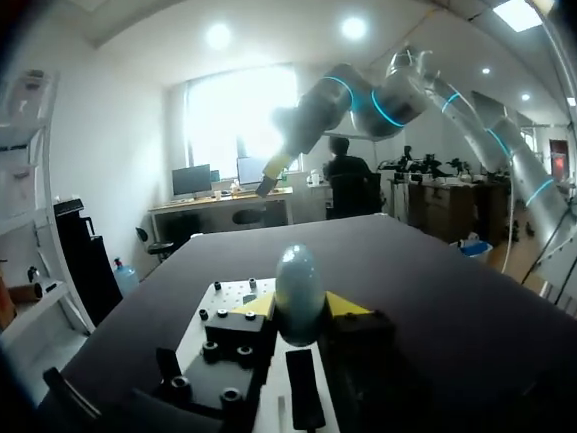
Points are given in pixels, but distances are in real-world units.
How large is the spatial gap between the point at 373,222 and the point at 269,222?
162.8 centimetres

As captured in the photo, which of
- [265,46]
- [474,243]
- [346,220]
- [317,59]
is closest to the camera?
[346,220]

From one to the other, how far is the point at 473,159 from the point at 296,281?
365.6 cm

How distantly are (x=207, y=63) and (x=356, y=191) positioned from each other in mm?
2365

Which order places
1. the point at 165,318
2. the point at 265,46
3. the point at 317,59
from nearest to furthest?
the point at 165,318 < the point at 265,46 < the point at 317,59

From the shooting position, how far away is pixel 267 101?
7.961ft

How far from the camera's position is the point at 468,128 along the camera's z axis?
1.304 ft

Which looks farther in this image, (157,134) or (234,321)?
(157,134)

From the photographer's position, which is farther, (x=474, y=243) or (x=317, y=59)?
(x=317, y=59)

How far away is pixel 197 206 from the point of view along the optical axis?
2003 millimetres

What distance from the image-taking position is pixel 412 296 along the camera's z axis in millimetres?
240

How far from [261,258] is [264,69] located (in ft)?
9.226

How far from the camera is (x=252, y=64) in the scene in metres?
2.230

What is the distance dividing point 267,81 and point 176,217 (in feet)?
7.147

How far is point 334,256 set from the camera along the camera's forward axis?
420mm

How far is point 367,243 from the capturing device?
461mm

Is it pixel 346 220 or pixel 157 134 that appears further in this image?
pixel 157 134

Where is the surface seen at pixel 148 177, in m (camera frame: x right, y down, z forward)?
(-1.707, -0.465, 2.117)

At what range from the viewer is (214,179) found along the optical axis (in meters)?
2.577

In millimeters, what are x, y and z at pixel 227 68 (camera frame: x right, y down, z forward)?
(-846, -1972, 2225)

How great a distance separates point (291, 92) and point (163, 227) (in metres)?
2.409

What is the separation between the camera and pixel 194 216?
255.5 centimetres

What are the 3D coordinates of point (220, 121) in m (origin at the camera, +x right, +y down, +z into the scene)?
(-0.922, -1.262, 2.509)
